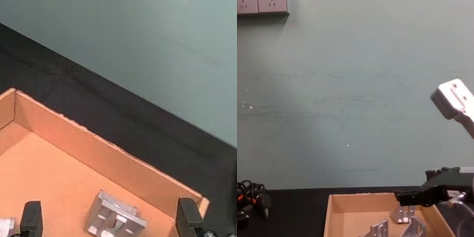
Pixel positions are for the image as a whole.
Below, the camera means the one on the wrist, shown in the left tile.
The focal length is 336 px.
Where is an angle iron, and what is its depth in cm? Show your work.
Pixel: (114, 219)
Edges: (89, 209), (138, 234)
Size in pixels = √((138 - 89)² + (234 - 209)²) = 55 px
Physical size ≈ 4.0 cm
Distance from the camera = focal length × physical size / size in pixels = 336 × 4.0 / 55 = 24.4 cm
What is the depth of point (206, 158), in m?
0.353
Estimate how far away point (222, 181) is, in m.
0.333
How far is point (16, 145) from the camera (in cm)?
31.6
